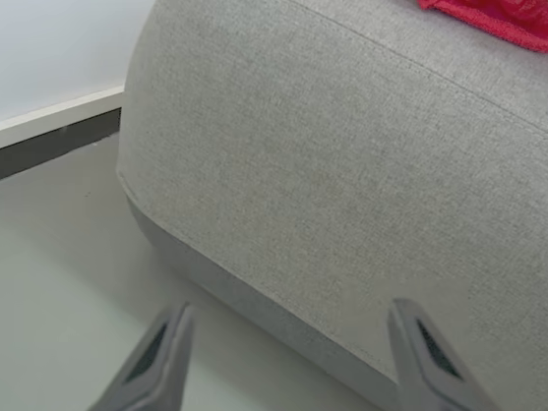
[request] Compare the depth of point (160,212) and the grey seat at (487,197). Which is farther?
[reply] My answer is point (160,212).
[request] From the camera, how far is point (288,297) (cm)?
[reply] I'd say 41 centimeters.
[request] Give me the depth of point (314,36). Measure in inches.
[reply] 14 inches or so.
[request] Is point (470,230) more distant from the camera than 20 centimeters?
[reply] Yes
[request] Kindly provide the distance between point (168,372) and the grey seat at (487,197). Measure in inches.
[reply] approx 11 inches
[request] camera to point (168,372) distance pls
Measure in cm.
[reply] About 8 centimeters.
